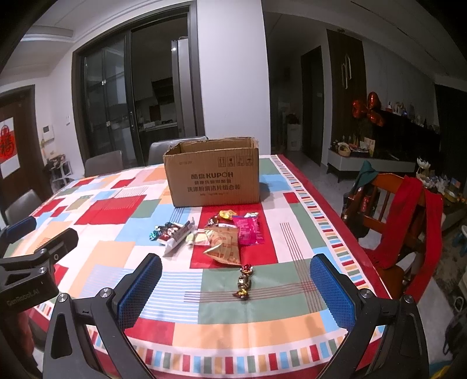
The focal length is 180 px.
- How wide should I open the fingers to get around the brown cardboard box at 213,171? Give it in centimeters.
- Around 22.6 centimeters across.
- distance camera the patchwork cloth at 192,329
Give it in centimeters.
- The camera is 19.4 centimeters from the patchwork cloth at 192,329.
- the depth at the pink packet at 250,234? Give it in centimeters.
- Maybe 34.3 centimeters.
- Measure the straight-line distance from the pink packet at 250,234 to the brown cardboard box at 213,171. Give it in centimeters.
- Looks like 17.4 centimeters.
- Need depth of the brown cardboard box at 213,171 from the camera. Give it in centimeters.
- It's about 41.9 centimeters away.
